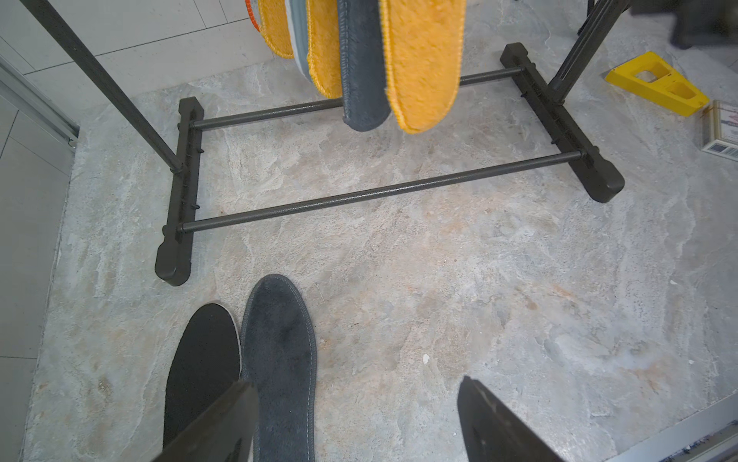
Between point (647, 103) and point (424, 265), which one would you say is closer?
point (424, 265)

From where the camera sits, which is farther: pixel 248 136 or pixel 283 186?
pixel 248 136

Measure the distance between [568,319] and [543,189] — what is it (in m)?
0.17

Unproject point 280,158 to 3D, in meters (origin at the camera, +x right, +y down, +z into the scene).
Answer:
(-0.120, -0.119, 0.393)

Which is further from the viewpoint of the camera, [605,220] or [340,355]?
[605,220]

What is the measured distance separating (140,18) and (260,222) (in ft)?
1.26

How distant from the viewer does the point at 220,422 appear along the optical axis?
2.72 inches

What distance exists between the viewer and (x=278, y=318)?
0.941 ft

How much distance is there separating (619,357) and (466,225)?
20.0 cm

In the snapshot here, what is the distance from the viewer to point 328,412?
0.844ft

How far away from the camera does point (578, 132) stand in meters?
0.37

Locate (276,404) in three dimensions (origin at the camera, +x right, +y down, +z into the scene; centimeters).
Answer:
(-8.2, 15.1, 25.6)

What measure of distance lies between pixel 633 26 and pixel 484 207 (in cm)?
53.0

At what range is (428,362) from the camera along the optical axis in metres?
0.27

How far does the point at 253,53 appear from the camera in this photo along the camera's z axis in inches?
19.39

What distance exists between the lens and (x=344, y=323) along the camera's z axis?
292 mm

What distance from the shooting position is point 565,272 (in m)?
0.31
